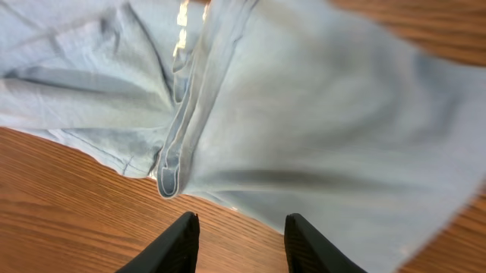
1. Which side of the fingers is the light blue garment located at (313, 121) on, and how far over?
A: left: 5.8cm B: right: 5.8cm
B
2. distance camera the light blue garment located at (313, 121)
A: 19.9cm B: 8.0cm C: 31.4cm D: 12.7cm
A
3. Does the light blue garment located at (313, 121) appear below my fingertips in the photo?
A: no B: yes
A
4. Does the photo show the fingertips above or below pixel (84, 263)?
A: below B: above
B
